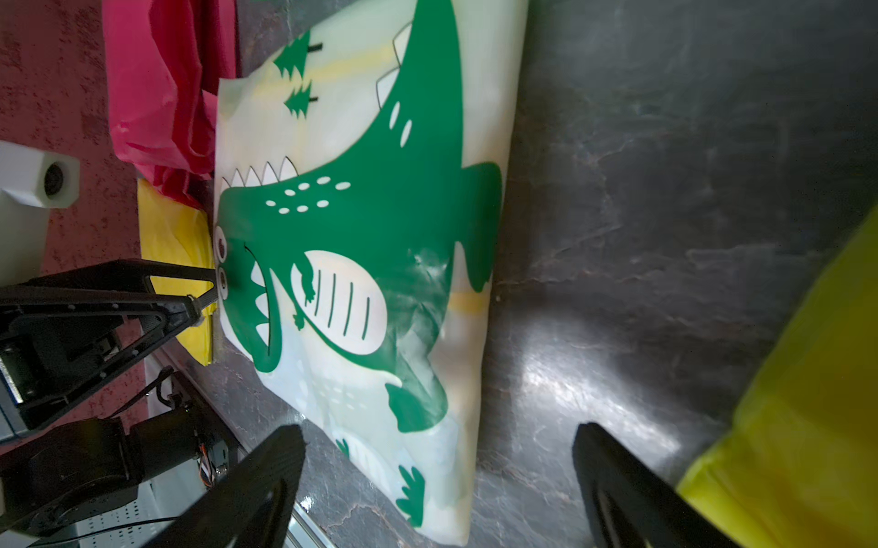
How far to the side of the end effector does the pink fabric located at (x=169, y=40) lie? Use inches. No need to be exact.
left by 8 inches
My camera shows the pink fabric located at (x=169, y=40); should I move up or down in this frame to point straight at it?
up
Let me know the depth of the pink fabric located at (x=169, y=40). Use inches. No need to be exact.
about 10 inches
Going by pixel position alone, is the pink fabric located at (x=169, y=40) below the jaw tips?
no
